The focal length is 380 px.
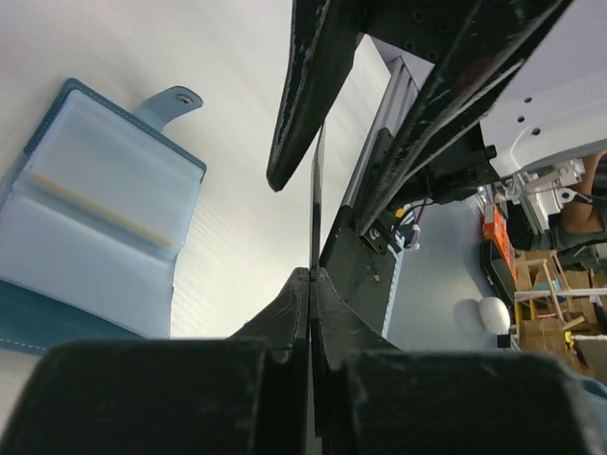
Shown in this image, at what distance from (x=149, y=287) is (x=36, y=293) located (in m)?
0.058

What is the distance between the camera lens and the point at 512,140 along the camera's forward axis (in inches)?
14.37

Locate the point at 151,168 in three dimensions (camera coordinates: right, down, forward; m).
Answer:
(-0.100, -0.039, 0.246)

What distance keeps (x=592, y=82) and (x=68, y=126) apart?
42.0 centimetres

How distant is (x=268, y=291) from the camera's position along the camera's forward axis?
317 millimetres

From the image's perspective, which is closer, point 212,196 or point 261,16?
point 212,196

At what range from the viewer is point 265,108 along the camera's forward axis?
36.2 cm

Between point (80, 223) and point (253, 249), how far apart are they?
5.38 inches

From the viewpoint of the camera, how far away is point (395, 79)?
2.074 ft

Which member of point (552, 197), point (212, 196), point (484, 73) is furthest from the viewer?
point (552, 197)

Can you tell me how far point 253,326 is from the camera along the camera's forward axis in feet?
0.289

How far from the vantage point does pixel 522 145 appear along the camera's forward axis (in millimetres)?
362

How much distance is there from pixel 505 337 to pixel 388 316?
1.418ft

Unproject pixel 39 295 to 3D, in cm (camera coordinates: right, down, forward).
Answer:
(-12.2, 3.2, 17.3)

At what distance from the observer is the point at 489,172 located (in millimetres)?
389

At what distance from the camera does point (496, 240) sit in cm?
79.3

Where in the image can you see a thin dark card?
(315, 204)

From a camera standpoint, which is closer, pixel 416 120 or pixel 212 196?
pixel 416 120
